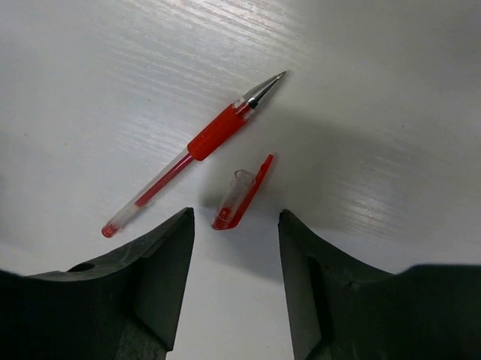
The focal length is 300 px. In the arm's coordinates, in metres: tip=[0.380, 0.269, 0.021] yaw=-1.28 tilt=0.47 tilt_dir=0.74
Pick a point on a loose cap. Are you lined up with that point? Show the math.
Loose cap: at (240, 192)
Going straight down, the gripper lands at: (236, 213)
Error right in the image ≈ 0.002 m
Error up in the image ≈ 0.012 m
Image right, in the arm's axes = (cos(yaw), sin(yaw)) = (cos(-1.28), sin(-1.28)) = (0.287, -0.958)
Image up, in the arm's axes = (-sin(yaw), cos(yaw)) = (0.958, 0.287)
Move = error right * image right + error up * image up = 0.002 * (0.287, -0.958) + 0.012 * (0.958, 0.287) = (0.012, 0.002) m
Goal = tip + move = (0.380, 0.269) + (0.012, 0.002) = (0.392, 0.271) m
Length of the move = sqrt(0.012^2 + 0.002^2) = 0.012 m
Lined up (within 0.02 m)? 0.012 < 0.02, so yes
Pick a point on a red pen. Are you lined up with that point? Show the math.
Red pen: at (198, 148)
Going straight down, the gripper lands at: (236, 213)
Error right in the image ≈ -0.017 m
Error up in the image ≈ 0.035 m
Image right, in the arm's axes = (cos(yaw), sin(yaw)) = (cos(-1.28), sin(-1.28)) = (0.287, -0.958)
Image up, in the arm's axes = (-sin(yaw), cos(yaw)) = (0.958, 0.287)
Move = error right * image right + error up * image up = -0.017 * (0.287, -0.958) + 0.035 * (0.958, 0.287) = (0.029, 0.026) m
Goal = tip + move = (0.380, 0.269) + (0.029, 0.026) = (0.409, 0.295) m
Length of the move = sqrt(0.029^2 + 0.026^2) = 0.039 m
Lined up (within 0.02 m)? 0.039 >= 0.02, so no
